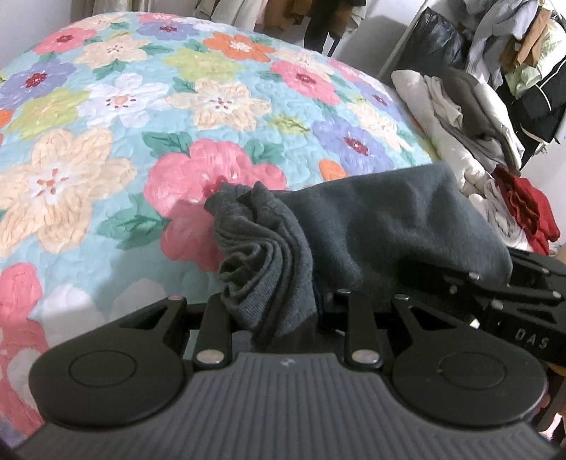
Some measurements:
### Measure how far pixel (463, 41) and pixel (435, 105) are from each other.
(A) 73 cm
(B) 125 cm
A

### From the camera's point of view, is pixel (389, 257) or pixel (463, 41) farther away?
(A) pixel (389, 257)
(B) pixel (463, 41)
B

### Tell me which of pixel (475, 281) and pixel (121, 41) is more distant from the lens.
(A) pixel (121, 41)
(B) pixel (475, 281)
A

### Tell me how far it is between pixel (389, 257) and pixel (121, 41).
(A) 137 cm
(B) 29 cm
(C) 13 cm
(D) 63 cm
D

